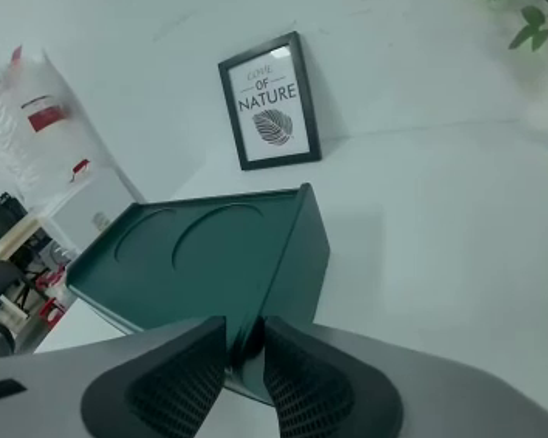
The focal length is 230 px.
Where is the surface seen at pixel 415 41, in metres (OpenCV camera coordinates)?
(0.205, -0.240, 0.253)

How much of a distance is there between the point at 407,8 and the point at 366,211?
0.282 metres

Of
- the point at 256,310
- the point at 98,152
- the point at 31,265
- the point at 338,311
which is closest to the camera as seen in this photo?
the point at 256,310

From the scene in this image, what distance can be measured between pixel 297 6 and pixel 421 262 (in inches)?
14.39

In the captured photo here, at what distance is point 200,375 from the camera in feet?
0.264

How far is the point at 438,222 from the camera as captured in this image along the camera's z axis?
20.7 centimetres

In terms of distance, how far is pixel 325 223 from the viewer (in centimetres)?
26.1

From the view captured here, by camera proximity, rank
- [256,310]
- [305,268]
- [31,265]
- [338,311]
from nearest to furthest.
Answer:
1. [256,310]
2. [305,268]
3. [338,311]
4. [31,265]

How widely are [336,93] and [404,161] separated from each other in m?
0.154

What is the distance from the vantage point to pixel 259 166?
1.342 ft

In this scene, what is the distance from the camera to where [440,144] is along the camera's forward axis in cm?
28.9

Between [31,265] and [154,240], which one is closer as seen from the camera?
[154,240]

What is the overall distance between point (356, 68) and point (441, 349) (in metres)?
0.358

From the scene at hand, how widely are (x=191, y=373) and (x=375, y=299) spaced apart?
0.500 ft

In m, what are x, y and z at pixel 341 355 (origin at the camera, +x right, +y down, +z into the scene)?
(0.023, 0.046, 0.073)

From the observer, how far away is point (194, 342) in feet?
0.260

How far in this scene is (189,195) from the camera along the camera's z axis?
436mm

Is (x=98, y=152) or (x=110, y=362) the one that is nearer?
(x=110, y=362)

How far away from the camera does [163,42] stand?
1.174 ft

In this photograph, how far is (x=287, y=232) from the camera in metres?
0.141

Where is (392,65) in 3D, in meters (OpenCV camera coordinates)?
(0.179, -0.218, 0.288)

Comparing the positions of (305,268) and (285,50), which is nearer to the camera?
(305,268)

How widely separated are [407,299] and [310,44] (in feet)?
1.167
